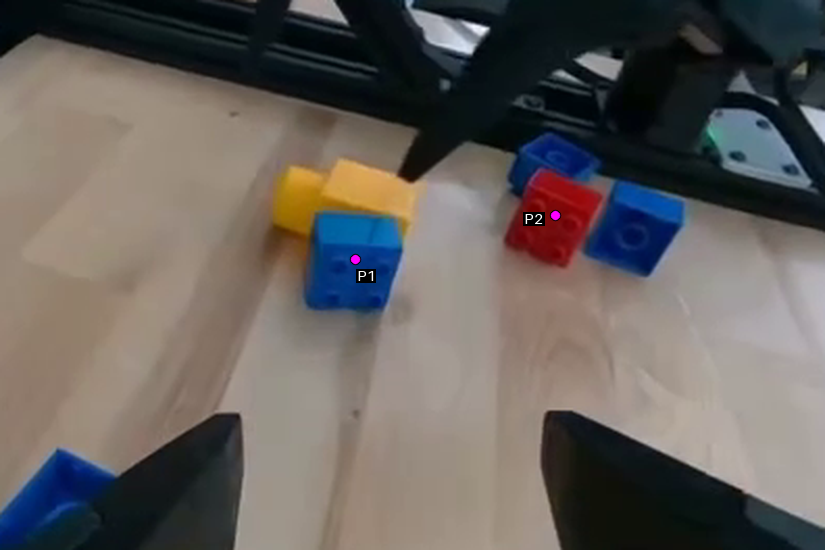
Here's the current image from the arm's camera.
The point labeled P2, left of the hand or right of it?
Right.
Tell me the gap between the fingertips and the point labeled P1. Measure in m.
0.143 metres.
